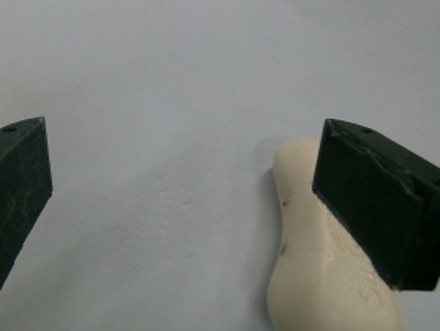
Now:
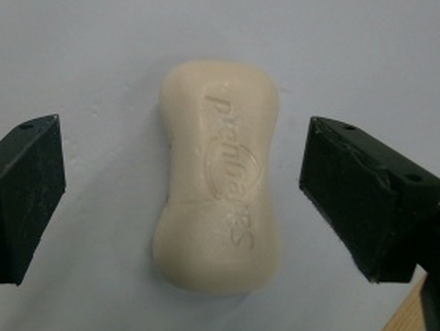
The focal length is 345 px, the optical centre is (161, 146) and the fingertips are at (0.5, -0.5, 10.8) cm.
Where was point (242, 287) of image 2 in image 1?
out of view
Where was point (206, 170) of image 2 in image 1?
[330, 223]
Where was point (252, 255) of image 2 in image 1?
[381, 315]
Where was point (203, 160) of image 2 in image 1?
[327, 213]
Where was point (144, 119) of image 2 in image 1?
[253, 183]
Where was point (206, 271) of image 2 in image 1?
[334, 324]
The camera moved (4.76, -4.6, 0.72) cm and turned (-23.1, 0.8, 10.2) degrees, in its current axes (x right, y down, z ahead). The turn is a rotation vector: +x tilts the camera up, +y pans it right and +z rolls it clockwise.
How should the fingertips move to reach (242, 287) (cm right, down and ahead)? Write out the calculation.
Match in image 1: out of view, so can't triangulate
Depth by eye ≈ 12.7 cm
Right of the camera = (x - centre x) × depth / focal length = (242 - 161) × 12.7 / 345 = 3.0 cm
Down from the camera = (y - centre y) × depth / focal length = (287 - 146) × 12.7 / 345 = 5.2 cm
From the fingertips = (right, down, depth) - fingertips = (3.0, 5.2, 12.7) - (0.5, -0.5, 10.8) = (2.5, 5.7, 1.9) cm
If I closed now, would that point be between the fingertips? no
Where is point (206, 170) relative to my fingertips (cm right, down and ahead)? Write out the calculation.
Match in image 1: (330, 223)
Lens distortion: small
With the camera's turn undone = (330, 223) rotated by (23.1, -0.8, -10.2) degrees = (324, 52)
Parallax in x = 324 - 206 = 118 px
Pixels from centre = 324 - 161 = 163 px
Depth = (focal length × move right - pixels from centre × move ahead) / parallax = (345 × 4.76 - 163 × 0.72) / 118 = (1642.2 - 117.36) / 118 = 1524.84 / 118 = 12.9 cm
Right of the camera = (x - centre x) × depth / focal length = (206 - 161) × 12.9 / 345 = 1.7 cm
Down from the camera = (y - centre y) × depth / focal length = (170 - 146) × 12.9 / 345 = 0.9 cm
From the fingertips = (right, down, depth) - fingertips = (1.7, 0.9, 12.9) - (0.5, -0.5, 10.8) = (1.2, 1.4, 2.1) cm
If I closed now, would that point be between the fingertips? no
